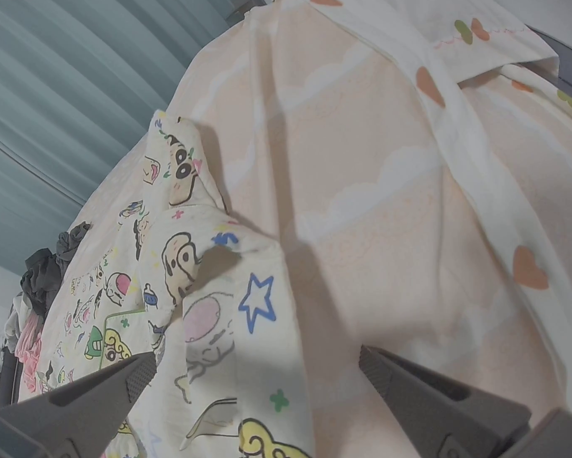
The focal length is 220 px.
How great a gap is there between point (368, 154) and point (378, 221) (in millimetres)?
35

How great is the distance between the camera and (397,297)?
86mm

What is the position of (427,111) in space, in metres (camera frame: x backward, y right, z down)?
(-0.096, 0.075, -0.061)

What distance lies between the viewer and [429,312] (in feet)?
0.261

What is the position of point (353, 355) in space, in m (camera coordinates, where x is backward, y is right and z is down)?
(-0.082, 0.030, 0.052)

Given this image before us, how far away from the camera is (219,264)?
103 millimetres

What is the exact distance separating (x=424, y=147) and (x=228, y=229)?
0.105 m

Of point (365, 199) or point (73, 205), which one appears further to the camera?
point (73, 205)

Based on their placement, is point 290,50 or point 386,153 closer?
point 386,153

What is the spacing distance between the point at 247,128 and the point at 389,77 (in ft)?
0.291

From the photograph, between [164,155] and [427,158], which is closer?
[427,158]

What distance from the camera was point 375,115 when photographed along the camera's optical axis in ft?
0.349

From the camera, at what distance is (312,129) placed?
4.74 inches

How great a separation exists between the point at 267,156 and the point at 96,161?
1.637m

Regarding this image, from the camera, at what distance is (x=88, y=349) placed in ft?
0.556

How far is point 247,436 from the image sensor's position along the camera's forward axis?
62 millimetres

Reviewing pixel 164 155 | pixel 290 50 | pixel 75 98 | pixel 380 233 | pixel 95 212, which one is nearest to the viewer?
pixel 380 233

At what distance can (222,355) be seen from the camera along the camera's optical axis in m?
0.082

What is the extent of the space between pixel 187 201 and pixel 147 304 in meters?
0.080

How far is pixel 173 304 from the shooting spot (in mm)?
112

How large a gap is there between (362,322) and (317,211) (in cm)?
5.6

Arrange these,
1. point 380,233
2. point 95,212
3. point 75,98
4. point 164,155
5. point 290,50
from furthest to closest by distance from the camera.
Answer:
point 75,98, point 95,212, point 164,155, point 290,50, point 380,233

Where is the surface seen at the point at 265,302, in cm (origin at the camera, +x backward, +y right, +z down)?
(-8.6, -0.8, 3.0)
